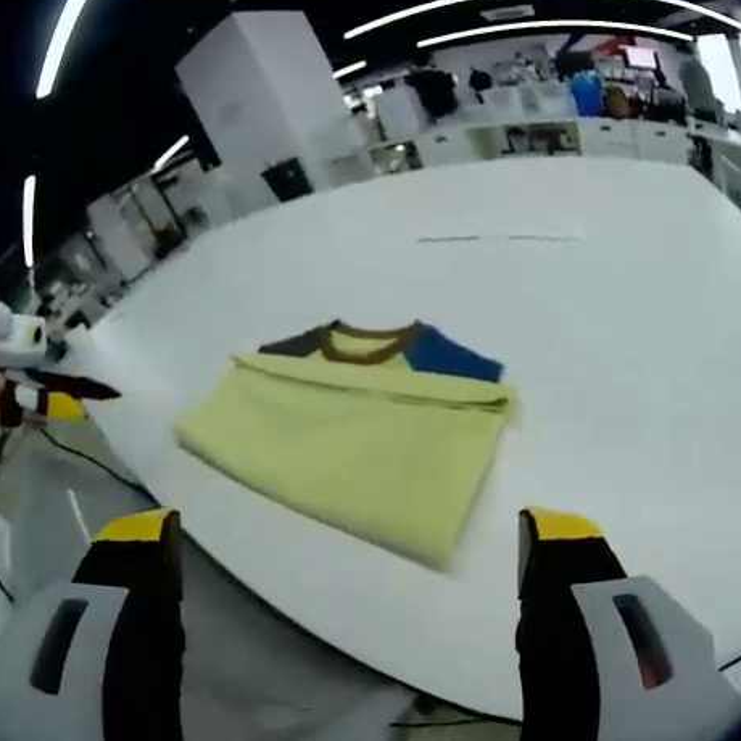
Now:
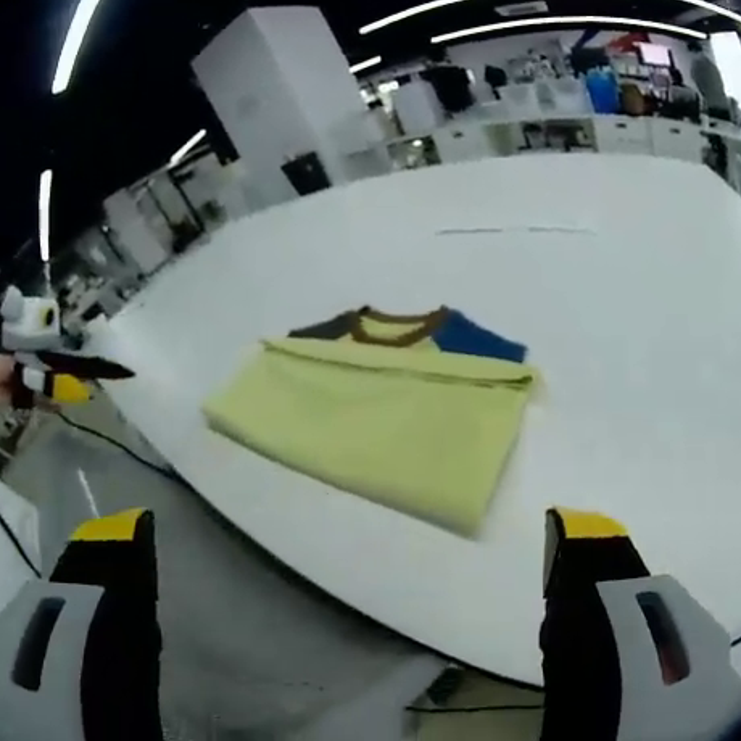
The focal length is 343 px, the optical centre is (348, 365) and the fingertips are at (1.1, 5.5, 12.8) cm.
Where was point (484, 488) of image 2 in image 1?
[456, 517]
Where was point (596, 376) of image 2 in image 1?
[578, 393]
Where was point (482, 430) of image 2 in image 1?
[455, 455]
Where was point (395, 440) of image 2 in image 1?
[364, 465]
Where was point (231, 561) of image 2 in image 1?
[208, 590]
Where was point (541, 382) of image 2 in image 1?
[518, 403]
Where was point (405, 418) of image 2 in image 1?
[374, 441]
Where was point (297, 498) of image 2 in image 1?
[266, 525]
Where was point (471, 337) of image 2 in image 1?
[444, 354]
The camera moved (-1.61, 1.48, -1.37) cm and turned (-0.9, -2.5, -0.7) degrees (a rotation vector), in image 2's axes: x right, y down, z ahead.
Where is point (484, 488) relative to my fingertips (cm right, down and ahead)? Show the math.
In image 1: (456, 517)
Lens distortion: too large to triangulate
Depth by eye ≈ 22.7 cm
Right of the camera ≈ 10.0 cm
Down from the camera ≈ 9.1 cm
From the fingertips = (right, down, depth) − fingertips = (10.0, 9.1, 22.7) − (1.1, 5.5, 12.8) = (8.9, 3.6, 9.9) cm
Would the fingertips close on that exact spot? no
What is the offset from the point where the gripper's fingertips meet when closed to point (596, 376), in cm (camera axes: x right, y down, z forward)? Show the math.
In image 1: (578, 393)
Lens distortion: too large to triangulate
Depth by eye ≈ 24.9 cm
Right of the camera ≈ 22.3 cm
Down from the camera ≈ 1.0 cm
From the fingertips = (right, down, depth) − fingertips = (22.3, 1.0, 24.9) − (1.1, 5.5, 12.8) = (21.2, -4.5, 12.1) cm
Would the fingertips close on that exact spot? no
